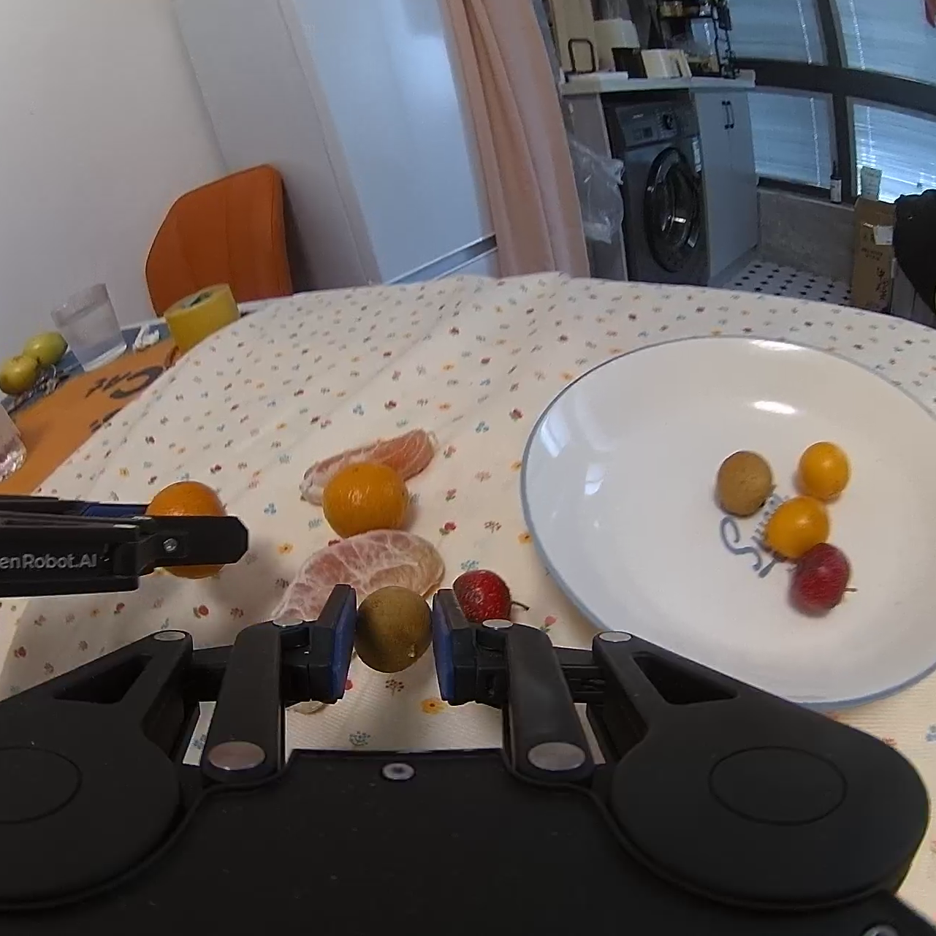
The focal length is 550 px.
Suppose a depth sensor read the yellow tape roll as exactly as far away as the dark red fruit @ (822, 571), and the reading for the dark red fruit @ (822, 571) was accurate. Was the reading for the yellow tape roll too low or too high?
[a] too high
[b] too low
b
If a sheet slid horizontally across the camera's lens and covered the dark red fruit @ (822, 571) before the yellow tape roll, which side did it come in from, right or left?
[a] right
[b] left
a
If you reflected this image in a mirror held along its side edge, would the reflection show the yellow tape roll to the right or left of the dark red fruit @ (822, 571)?
[a] left
[b] right
b
If the image were flipped so that left becomes right, which side of the small orange round fruit @ (367, 495) would the brownish round fruit @ (745, 476) be on, left or right?
[a] left
[b] right
a
If a robot mixed up left and right and fetched what it thought was the right one of the brownish round fruit @ (745, 476) and the small orange round fruit @ (367, 495) in this image, which would it bring, the brownish round fruit @ (745, 476) or the small orange round fruit @ (367, 495)?
[a] the small orange round fruit
[b] the brownish round fruit
a
When painting this scene from back to front, would the yellow tape roll be painted before the brownish round fruit @ (745, 476)?
[a] yes
[b] no
a
